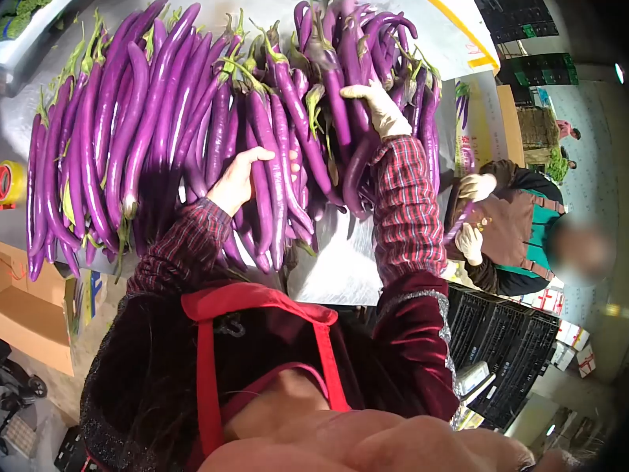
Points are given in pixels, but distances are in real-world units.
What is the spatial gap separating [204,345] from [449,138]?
3.597ft

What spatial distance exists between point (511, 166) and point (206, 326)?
107.4 cm

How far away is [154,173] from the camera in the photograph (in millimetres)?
341

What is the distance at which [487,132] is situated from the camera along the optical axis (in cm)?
89.5

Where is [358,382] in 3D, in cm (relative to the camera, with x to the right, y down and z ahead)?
(4.8, 14.9, 21.1)

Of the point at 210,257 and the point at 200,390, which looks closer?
the point at 200,390

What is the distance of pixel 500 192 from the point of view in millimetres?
679

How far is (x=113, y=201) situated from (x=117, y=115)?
166mm

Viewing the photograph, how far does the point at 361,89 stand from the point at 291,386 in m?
0.44

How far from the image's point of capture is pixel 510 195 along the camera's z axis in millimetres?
651

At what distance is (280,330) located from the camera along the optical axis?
26.2 centimetres

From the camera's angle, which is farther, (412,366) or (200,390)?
(412,366)

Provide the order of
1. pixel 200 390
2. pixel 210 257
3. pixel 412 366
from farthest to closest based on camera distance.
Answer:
pixel 210 257
pixel 412 366
pixel 200 390

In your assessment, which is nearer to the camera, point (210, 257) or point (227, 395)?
point (227, 395)

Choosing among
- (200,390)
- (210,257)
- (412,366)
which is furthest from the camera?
(210,257)

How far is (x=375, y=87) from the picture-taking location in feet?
1.23

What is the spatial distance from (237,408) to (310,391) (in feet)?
0.22

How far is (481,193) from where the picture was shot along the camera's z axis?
0.62m

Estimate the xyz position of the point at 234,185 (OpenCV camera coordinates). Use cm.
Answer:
(-13.1, -8.4, 38.1)

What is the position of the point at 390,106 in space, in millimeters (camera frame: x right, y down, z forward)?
(136, -225, 363)

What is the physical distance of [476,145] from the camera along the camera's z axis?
0.97 metres

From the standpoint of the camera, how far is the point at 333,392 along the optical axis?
18.8 cm

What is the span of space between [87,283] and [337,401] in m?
1.09
